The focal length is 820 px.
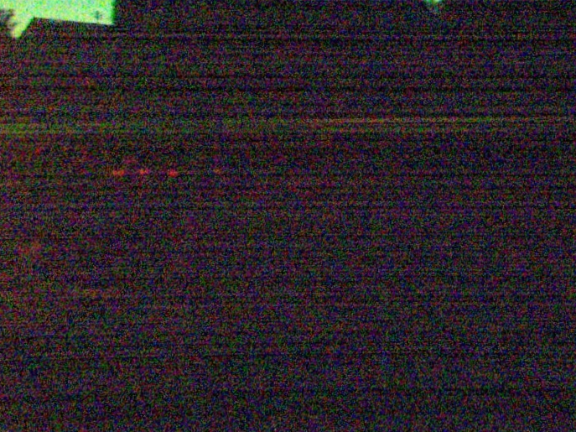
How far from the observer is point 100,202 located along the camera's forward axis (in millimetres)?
18229

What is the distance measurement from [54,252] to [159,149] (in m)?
11.7

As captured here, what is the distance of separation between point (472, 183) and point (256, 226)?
4.25m

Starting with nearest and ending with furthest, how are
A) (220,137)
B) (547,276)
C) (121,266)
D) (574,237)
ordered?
(547,276), (121,266), (574,237), (220,137)

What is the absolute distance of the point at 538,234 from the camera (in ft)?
39.4

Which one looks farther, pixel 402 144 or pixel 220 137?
pixel 220 137

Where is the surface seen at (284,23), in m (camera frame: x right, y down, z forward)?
(-0.08, -5.60, 25.05)

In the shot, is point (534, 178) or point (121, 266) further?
point (534, 178)

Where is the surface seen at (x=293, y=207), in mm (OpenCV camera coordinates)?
(166, -175, 16763)

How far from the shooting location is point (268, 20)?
25.6m

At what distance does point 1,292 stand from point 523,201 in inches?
342

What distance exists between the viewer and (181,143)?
71.6 feet

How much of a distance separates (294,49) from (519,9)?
25.4 ft

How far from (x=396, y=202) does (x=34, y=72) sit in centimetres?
2262

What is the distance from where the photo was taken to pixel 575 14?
65.2 ft

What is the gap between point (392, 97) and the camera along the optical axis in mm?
21137

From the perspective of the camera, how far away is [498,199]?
14.2 metres

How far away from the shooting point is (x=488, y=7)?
66.5 ft

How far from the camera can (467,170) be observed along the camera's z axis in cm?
1543

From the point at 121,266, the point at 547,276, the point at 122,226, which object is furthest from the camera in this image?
the point at 122,226

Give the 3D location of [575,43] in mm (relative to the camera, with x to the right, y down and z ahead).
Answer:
(6534, -3758, 17785)

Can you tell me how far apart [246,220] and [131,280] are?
18.9 feet

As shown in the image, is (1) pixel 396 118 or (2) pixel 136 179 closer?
(1) pixel 396 118
